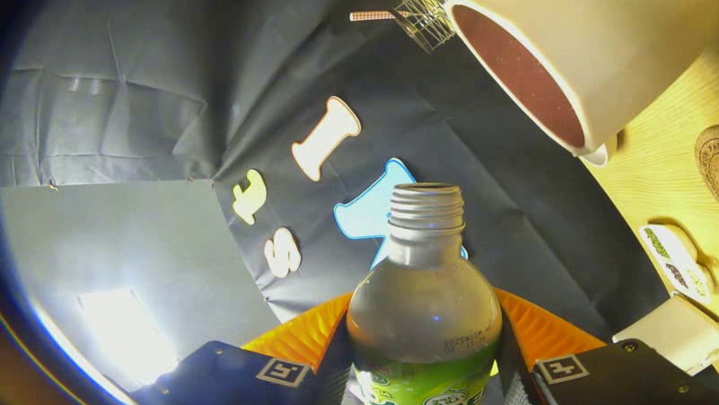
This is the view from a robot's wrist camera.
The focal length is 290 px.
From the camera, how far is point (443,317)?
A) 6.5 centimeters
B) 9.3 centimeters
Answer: B
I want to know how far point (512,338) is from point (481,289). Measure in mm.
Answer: 26 millimeters
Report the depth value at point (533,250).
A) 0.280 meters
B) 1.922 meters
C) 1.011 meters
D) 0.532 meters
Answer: D
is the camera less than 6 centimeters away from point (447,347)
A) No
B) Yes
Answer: A
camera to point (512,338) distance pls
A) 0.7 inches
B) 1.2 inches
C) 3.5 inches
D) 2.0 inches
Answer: C
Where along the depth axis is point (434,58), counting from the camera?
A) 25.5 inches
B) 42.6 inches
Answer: A
